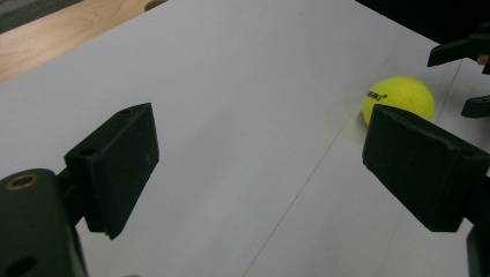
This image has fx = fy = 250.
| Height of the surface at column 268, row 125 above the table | 0.0cm |
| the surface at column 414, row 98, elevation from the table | 6.1cm |
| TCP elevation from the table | 13.3cm |
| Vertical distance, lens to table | 22.1cm |
